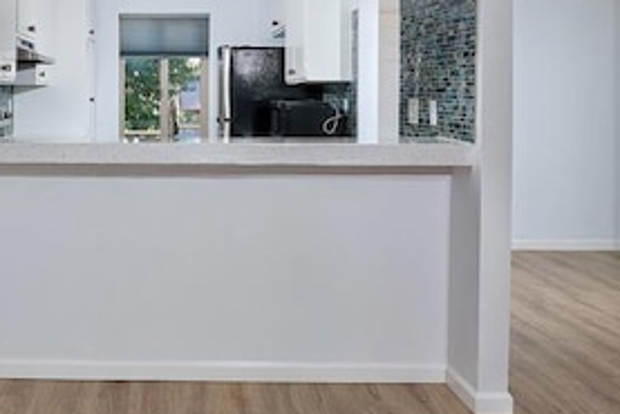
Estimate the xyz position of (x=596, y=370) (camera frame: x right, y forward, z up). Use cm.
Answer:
(123, 371, -70)

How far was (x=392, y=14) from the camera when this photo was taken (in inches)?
216

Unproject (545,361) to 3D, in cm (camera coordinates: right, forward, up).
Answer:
(103, 377, -68)

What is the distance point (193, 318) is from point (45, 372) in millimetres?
676

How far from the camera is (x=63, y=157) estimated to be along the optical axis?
278cm

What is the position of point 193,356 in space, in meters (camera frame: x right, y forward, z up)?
(-0.51, 3.18, -0.64)

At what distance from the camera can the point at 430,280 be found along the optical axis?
10.9 feet

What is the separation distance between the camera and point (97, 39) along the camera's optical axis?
6.16m

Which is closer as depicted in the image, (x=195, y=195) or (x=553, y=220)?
(x=195, y=195)

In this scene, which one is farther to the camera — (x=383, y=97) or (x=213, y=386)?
(x=383, y=97)

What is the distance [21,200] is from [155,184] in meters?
0.59

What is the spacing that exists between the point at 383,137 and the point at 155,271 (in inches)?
82.8

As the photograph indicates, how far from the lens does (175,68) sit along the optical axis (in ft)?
21.3

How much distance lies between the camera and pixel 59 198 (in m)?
2.99

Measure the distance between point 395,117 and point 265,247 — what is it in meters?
2.22

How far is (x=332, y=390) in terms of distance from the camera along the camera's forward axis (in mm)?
3207

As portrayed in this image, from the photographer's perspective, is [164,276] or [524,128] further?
[524,128]

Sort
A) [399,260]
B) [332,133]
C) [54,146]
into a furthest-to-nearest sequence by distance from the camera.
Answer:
[332,133]
[399,260]
[54,146]

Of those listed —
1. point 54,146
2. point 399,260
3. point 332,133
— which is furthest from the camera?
point 332,133

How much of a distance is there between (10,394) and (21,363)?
177 millimetres

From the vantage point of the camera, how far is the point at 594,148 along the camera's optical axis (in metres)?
6.28

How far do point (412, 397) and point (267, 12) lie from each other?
3.87m

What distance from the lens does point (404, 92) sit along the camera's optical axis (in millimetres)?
3730
